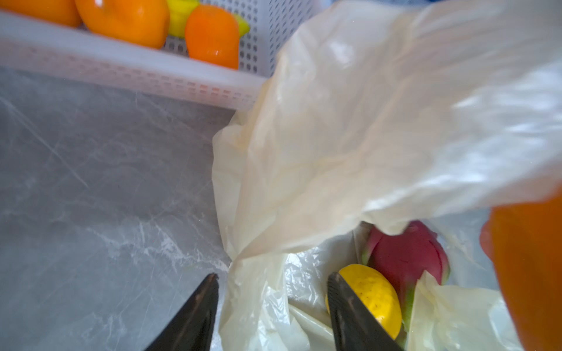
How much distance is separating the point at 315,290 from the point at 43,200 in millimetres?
292

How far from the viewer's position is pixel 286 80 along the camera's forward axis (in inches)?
3.46

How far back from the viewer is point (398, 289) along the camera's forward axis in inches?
9.04

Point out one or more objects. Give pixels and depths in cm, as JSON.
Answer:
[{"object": "pink dragon fruit", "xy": [407, 255], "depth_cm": 23.9}, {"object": "yellow citrus", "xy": [374, 294], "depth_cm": 21.0}]

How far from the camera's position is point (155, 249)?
0.639 ft

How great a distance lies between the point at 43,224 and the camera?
16.9cm

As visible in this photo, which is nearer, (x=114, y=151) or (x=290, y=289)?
(x=114, y=151)

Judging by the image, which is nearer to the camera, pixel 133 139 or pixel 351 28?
pixel 351 28

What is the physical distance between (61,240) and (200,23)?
0.226 meters

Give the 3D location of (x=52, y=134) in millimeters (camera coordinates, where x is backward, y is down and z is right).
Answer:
(-183, -33, -208)

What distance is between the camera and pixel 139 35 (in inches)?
7.52

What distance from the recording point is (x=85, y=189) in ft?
0.604

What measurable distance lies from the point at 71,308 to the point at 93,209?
0.253 feet

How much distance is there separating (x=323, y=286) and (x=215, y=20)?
31.8 centimetres

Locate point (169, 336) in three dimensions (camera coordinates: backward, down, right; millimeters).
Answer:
(-60, 47, -33)

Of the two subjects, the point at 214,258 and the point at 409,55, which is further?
the point at 214,258

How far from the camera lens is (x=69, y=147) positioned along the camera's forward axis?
18.5 cm

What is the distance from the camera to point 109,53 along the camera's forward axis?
121 millimetres
